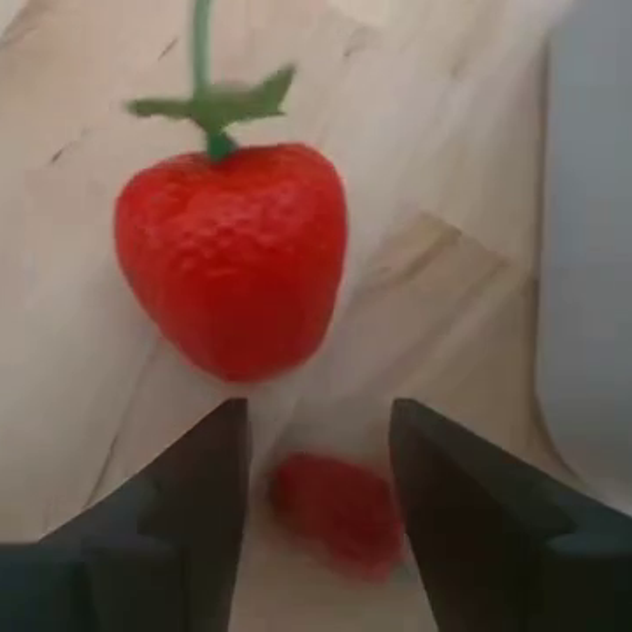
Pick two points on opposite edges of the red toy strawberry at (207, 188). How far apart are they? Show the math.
Physical size ≈ 3.4 cm
Edge pixels: (134, 178), (344, 208)
Size in the image = √((344 − 134)² + (208 − 178)²) = 212 px
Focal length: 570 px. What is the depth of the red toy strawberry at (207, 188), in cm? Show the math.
Depth = focal length × physical size / size in the image = 570 × 3.4 / 212 = 9.1 cm
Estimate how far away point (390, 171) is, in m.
0.127
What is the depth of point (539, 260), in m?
0.127
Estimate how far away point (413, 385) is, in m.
0.118
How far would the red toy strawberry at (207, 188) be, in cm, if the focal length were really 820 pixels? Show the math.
Depth = focal length × physical size / size in the image = 820 × 3.4 / 212 = 13.2 cm
